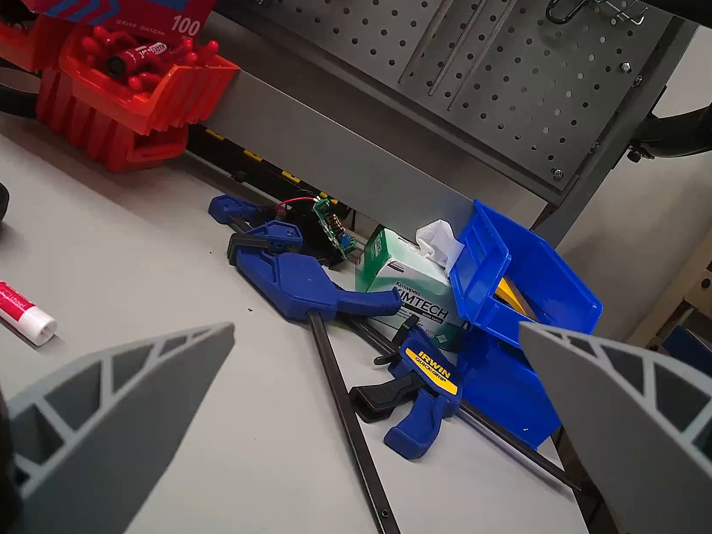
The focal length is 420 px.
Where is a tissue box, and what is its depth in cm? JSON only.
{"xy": [394, 262], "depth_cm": 44.4}
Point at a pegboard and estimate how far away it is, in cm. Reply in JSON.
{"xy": [548, 89], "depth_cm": 49.3}
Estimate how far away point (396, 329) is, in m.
0.450
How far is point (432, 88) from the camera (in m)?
0.501
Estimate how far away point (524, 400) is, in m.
0.368
